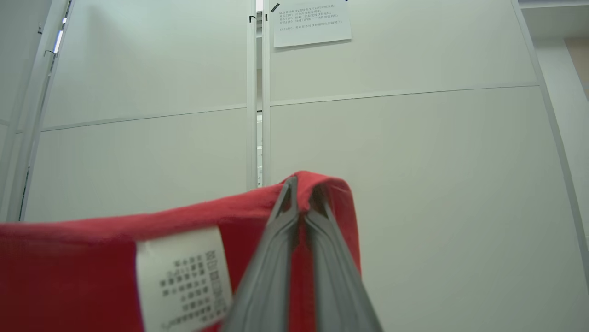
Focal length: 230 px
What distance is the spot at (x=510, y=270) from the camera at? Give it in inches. Along the camera's viewing axis, the spot at (x=510, y=270) is 23.7 inches out.
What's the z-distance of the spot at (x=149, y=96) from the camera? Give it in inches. The spot at (x=149, y=96) appears at a camera distance of 35.4 inches.
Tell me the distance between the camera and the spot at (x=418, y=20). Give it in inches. Seen from the camera, the spot at (x=418, y=20) lies at a depth of 31.6 inches.
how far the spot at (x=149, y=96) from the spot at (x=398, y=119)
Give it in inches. The spot at (x=149, y=96) and the spot at (x=398, y=119) sit about 37.0 inches from each other.
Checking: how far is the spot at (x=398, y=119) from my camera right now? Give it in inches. Measured from the camera, the spot at (x=398, y=119) is 29.0 inches away.
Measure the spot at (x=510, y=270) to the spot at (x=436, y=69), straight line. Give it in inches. As the crow flies, the spot at (x=510, y=270) to the spot at (x=436, y=69) is 25.5 inches.
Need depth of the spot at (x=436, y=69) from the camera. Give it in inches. From the viewpoint of this photo, the spot at (x=436, y=69) is 29.7 inches away.
